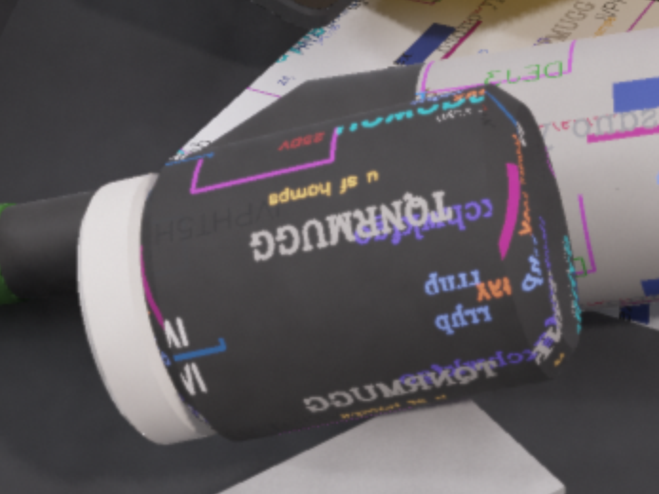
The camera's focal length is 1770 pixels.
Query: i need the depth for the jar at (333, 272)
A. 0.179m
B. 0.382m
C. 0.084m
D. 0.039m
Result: B
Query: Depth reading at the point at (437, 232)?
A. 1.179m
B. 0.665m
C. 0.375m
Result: C
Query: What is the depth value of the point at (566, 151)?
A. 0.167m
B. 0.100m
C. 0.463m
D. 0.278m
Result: C
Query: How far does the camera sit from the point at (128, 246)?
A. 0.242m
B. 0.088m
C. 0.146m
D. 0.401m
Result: D
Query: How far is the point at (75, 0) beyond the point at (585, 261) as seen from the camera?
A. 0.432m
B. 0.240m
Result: B
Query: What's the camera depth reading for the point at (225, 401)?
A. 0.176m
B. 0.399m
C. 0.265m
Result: B
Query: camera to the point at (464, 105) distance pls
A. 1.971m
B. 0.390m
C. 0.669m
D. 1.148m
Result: B
